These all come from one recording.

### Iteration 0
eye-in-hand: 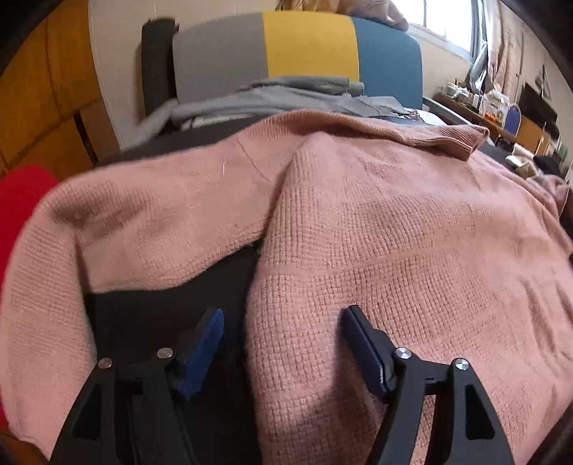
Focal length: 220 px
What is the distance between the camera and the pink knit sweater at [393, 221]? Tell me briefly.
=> 13.5 cm, roughly.
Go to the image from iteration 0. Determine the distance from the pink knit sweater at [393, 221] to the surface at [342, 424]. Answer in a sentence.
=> I'd say 12.5 cm.

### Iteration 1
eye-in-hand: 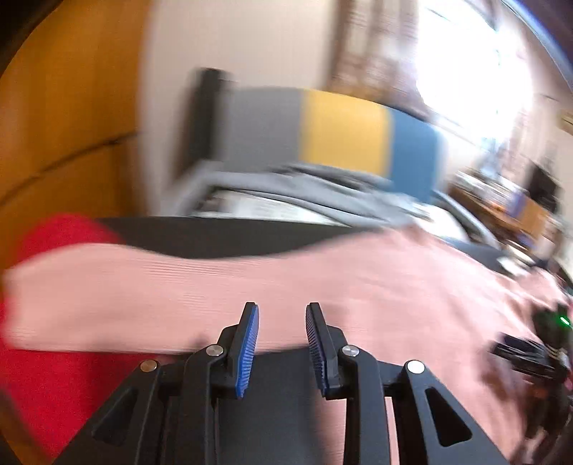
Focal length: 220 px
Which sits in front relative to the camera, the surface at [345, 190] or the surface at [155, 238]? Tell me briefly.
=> The surface at [155, 238], I think.
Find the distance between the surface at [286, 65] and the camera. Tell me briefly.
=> Looks like 82.8 cm.
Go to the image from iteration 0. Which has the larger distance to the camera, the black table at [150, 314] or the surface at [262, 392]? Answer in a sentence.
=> That's the black table at [150, 314].
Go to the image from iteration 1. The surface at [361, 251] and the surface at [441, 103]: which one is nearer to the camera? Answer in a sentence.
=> It looks like the surface at [361, 251] is nearer.
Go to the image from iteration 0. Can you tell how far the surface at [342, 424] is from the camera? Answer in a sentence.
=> The depth is 7.0 cm.
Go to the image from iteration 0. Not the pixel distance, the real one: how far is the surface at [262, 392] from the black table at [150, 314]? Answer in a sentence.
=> The distance is about 8.9 cm.
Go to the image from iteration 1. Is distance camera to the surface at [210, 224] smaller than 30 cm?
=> no
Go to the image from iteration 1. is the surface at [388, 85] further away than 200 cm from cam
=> no
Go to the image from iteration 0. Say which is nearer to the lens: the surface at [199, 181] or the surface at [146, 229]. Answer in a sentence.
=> The surface at [146, 229] is in front.
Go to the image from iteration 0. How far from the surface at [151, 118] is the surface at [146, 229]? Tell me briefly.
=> Just about 60.4 cm.
